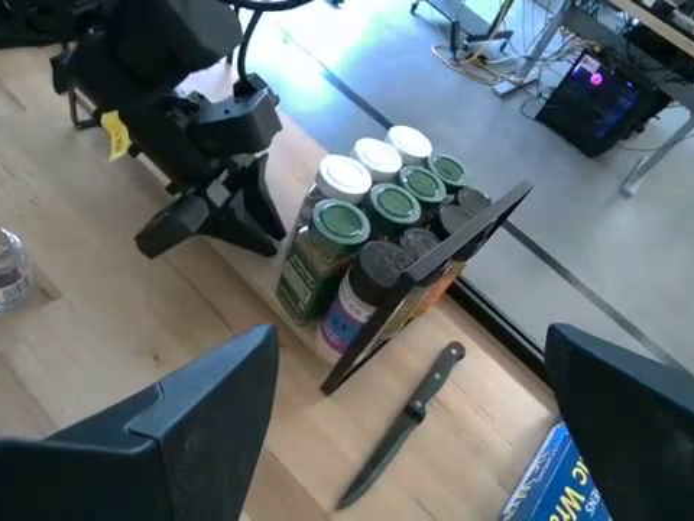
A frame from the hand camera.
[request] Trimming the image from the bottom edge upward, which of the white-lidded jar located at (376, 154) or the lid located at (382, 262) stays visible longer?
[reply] the white-lidded jar
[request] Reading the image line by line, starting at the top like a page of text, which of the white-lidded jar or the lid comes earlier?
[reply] the white-lidded jar
